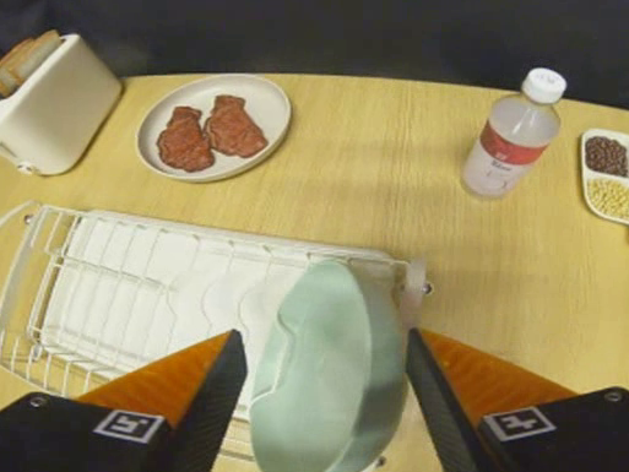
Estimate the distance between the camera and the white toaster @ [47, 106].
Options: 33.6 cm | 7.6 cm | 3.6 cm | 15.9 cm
33.6 cm
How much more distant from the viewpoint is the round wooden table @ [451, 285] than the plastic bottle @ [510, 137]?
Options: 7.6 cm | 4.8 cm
7.6 cm
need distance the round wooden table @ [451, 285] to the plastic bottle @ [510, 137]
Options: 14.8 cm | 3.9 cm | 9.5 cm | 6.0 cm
14.8 cm
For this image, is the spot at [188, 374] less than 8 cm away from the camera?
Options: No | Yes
No
